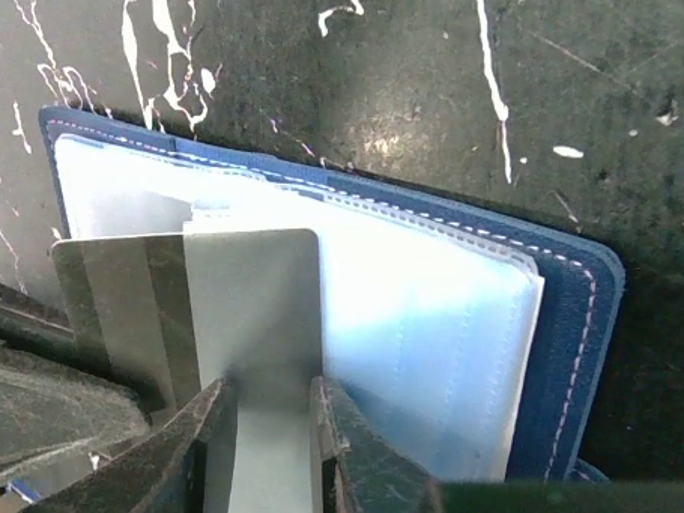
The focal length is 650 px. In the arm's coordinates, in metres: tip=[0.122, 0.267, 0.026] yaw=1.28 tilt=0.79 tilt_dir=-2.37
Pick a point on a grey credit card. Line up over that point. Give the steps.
Grey credit card: at (193, 307)
Spot straight below the gripper: (279, 385)
Error right in the picture ≈ -0.018 m
Error up in the picture ≈ 0.018 m
Picture right, in the arm's axes = (cos(yaw), sin(yaw)) = (cos(1.28), sin(1.28)) = (0.287, 0.958)
Picture up, in the arm's axes = (-sin(yaw), cos(yaw)) = (-0.958, 0.287)
Move = error right · picture right + error up · picture up = -0.018 · (0.287, 0.958) + 0.018 · (-0.958, 0.287) = (-0.022, -0.012) m
New position = tip + move = (0.122, 0.267) + (-0.022, -0.012) = (0.100, 0.255) m
Length of the move = √((-0.022)² + (-0.012)²) = 0.025 m
Lined up before moving (within 0.02 m)? 0.025 ≥ 0.02, so no
